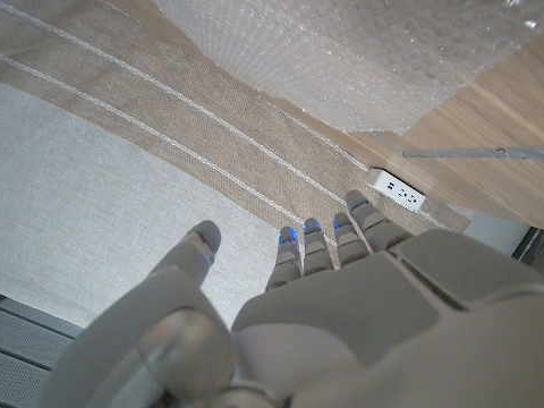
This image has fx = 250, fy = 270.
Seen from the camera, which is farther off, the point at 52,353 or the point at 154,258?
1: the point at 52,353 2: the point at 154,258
1
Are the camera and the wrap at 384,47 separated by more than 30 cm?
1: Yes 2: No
2
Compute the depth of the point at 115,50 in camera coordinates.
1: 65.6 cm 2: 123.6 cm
1
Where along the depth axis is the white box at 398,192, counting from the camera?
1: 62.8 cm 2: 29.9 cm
1
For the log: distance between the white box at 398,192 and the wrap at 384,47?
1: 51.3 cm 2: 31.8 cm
1
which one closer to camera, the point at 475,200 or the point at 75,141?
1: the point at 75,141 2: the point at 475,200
2
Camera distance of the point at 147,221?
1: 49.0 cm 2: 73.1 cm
2
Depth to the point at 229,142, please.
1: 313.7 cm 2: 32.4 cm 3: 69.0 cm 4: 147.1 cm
3
